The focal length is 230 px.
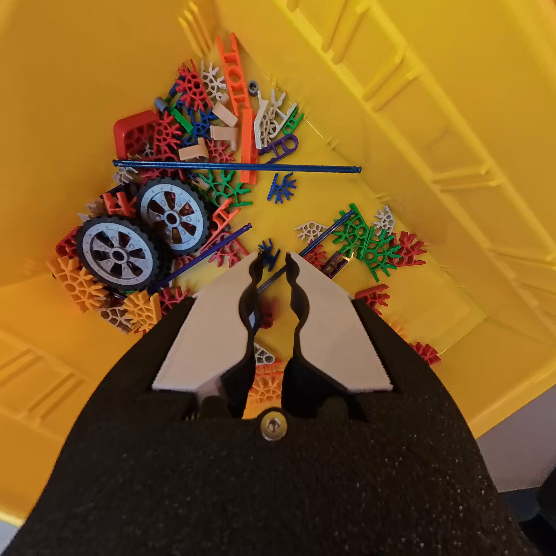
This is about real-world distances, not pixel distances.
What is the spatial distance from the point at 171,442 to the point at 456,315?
0.207 metres

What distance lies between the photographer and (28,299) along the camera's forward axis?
0.452 feet

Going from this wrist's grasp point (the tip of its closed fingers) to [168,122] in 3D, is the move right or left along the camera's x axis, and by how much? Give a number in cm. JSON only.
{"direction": "left", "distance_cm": 6.2}

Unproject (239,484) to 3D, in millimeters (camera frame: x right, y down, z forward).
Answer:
(-7, 39, 44)

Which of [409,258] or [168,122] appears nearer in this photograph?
[168,122]

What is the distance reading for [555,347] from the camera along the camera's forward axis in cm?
14.1

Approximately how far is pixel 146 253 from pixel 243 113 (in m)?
0.095

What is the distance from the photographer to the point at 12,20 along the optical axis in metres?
0.066

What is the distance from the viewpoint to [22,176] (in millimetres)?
97

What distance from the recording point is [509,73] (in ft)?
0.187

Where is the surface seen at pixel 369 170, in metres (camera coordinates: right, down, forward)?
(0.053, -0.062, 0.134)

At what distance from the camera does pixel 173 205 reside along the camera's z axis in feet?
0.467

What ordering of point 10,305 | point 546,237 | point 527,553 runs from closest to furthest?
point 527,553, point 546,237, point 10,305

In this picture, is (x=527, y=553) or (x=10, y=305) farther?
(x=10, y=305)

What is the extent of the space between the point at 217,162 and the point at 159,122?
3.6 centimetres

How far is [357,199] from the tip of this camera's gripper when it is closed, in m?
0.064

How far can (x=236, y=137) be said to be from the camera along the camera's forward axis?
13.3cm

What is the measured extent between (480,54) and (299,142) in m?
0.095

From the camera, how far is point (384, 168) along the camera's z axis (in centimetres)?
12.2

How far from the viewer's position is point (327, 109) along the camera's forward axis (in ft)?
0.382

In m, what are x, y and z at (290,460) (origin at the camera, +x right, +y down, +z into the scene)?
(0.002, 0.037, 0.047)

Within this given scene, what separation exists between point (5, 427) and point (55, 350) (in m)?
0.040

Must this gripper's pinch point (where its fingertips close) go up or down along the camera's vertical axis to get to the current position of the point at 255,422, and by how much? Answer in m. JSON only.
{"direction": "down", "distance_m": 0.046}

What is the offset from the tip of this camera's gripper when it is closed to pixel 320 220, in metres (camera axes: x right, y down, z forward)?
(0.028, -0.024, 0.003)

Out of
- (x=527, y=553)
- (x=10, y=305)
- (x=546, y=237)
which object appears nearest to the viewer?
(x=527, y=553)

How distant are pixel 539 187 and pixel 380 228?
8.5cm
